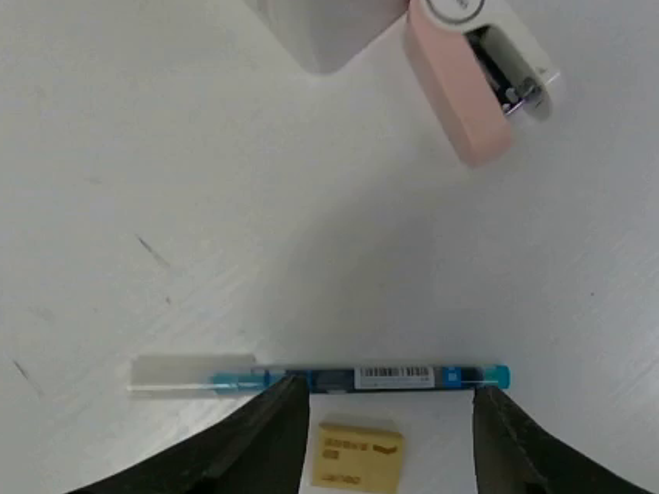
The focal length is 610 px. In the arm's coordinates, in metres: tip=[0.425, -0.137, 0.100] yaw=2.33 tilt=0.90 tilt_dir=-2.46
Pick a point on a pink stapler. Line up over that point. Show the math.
Pink stapler: pixel (481, 68)
Where the gripper would land: (373, 373)
Error right in the image ≈ 0.037 m
Error up in the image ≈ 0.110 m
Image right, in the arm's axes = (cos(yaw), sin(yaw)) = (cos(2.33), sin(2.33)) = (-0.688, 0.725)
Image up, in the arm's axes = (-sin(yaw), cos(yaw)) = (-0.725, -0.688)
Move = error right × image right + error up × image up = 0.037 × (-0.688, 0.725) + 0.110 × (-0.725, -0.688) = (-0.105, -0.049) m
Target = tip + move = (0.425, -0.137) + (-0.105, -0.049) = (0.320, -0.186) m
Distance to move = √((-0.105)² + (-0.049)²) = 0.116 m
Already lined up (within 0.02 m)? 0.116 ≥ 0.02, so no
